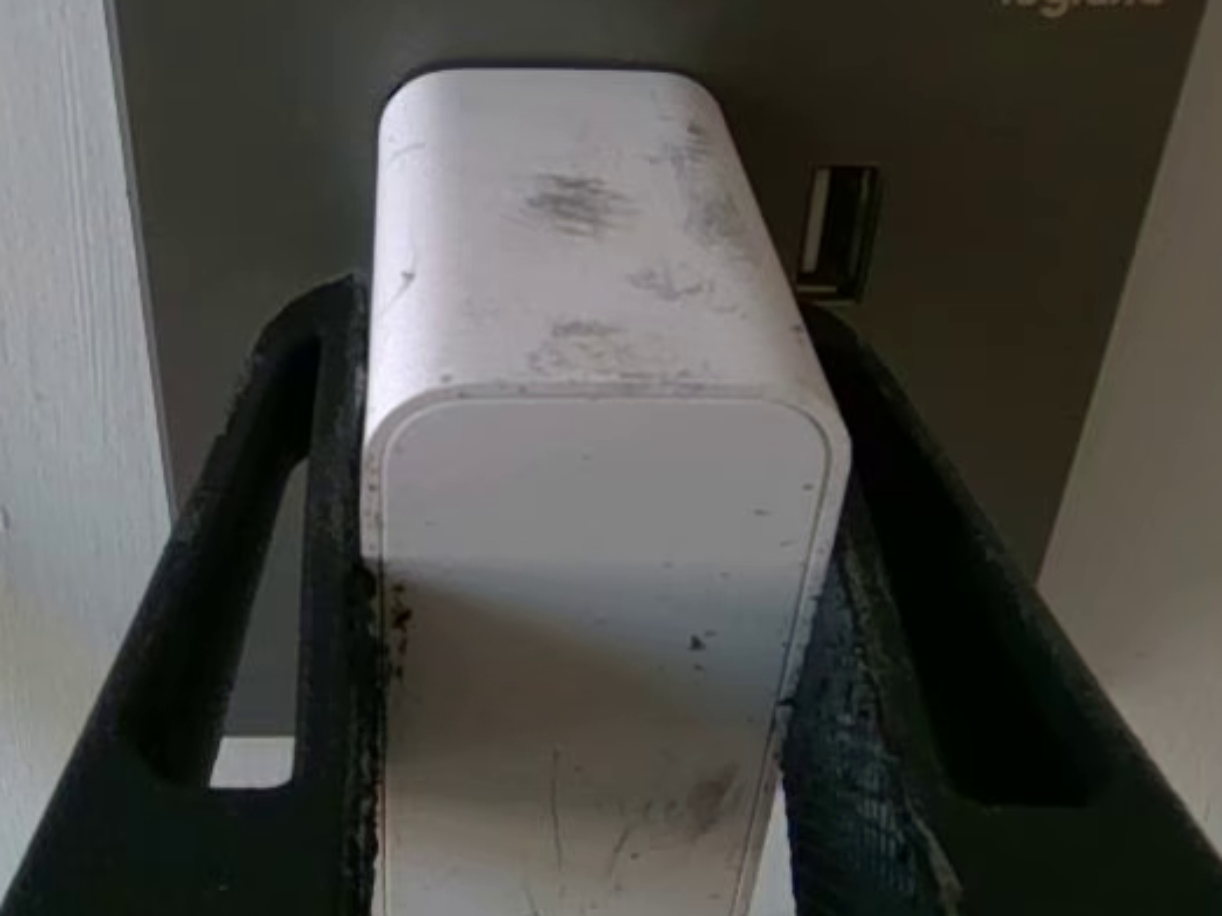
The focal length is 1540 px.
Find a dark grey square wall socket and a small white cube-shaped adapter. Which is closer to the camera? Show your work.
Dark grey square wall socket: at (928, 38), depth ≈ 12.1 cm
Small white cube-shaped adapter: at (606, 447), depth ≈ 9.3 cm
Comparison: 9.3 < 12.1
Closer to the camera: small white cube-shaped adapter
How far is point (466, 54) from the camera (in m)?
0.123
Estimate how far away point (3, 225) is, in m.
0.139
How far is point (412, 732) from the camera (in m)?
0.106
